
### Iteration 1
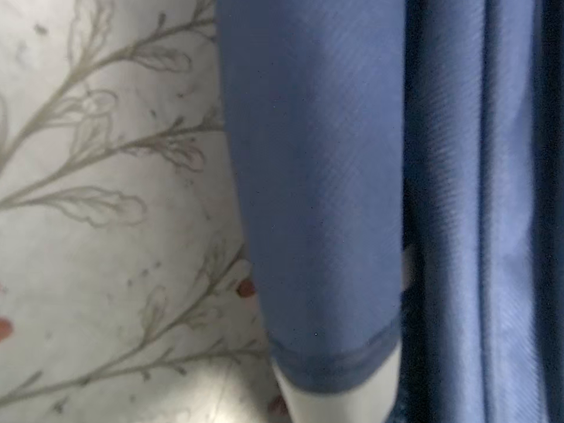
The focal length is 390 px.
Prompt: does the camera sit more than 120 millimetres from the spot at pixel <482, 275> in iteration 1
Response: no


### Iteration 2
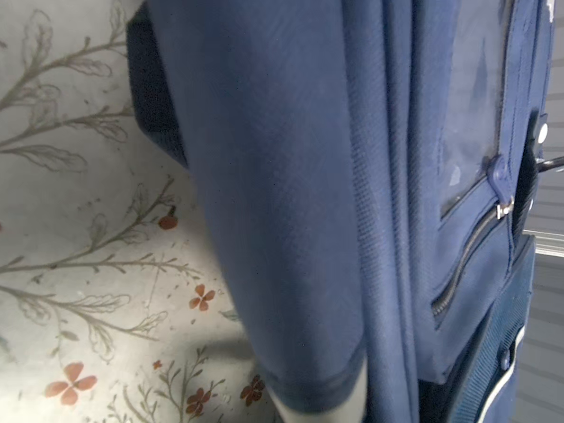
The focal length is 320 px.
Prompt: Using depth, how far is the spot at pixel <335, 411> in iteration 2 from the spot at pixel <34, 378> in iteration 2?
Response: 109 millimetres

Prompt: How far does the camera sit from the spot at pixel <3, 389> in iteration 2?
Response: 113 millimetres

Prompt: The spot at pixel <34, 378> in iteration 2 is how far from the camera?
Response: 118 millimetres

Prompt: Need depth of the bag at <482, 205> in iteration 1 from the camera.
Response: 74 millimetres

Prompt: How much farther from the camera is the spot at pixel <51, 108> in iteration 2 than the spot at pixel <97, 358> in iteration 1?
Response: 26 millimetres

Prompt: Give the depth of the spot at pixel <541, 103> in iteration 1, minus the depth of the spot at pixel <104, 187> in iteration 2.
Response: -54 millimetres

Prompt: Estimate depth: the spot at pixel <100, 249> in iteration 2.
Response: 129 millimetres

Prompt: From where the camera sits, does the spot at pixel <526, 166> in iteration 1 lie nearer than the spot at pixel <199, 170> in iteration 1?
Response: yes

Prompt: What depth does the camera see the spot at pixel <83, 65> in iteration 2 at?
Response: 121 millimetres

